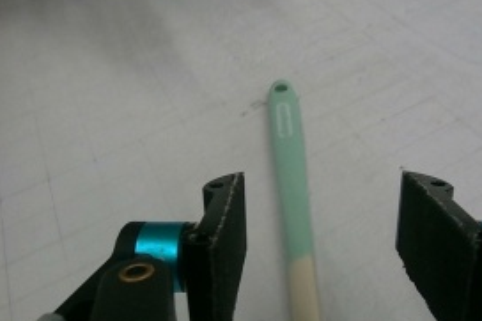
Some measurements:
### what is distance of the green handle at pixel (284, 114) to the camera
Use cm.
About 20.3 centimetres.

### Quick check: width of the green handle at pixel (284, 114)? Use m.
About 0.013 metres.

